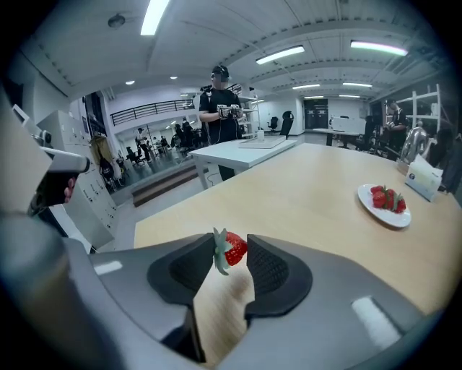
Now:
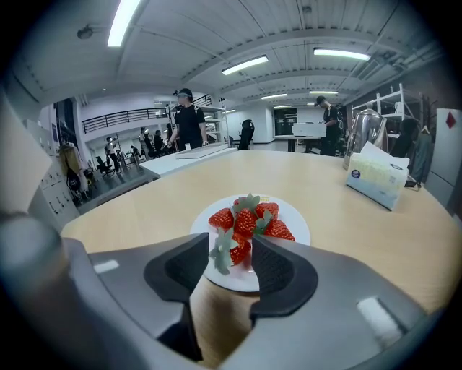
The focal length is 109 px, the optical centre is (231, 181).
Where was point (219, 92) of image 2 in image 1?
[250, 82]
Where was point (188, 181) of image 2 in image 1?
[301, 171]
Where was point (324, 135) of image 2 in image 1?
[363, 132]
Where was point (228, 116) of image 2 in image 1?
[259, 106]
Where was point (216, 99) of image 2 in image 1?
[247, 88]
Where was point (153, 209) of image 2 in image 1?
[303, 196]
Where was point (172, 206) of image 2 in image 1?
[321, 193]
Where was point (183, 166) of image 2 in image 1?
[265, 155]
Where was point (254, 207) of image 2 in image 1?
[386, 191]
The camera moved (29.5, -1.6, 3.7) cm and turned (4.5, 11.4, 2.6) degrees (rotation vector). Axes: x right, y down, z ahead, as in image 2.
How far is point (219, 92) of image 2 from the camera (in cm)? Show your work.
Same point in image 1: (250, 82)
Lens distortion: too large to triangulate
Estimated depth ≈ 376.2 cm
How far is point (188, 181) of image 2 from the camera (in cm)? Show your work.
Same point in image 1: (301, 171)
Lens distortion: too large to triangulate
Estimated depth ≈ 32.7 cm
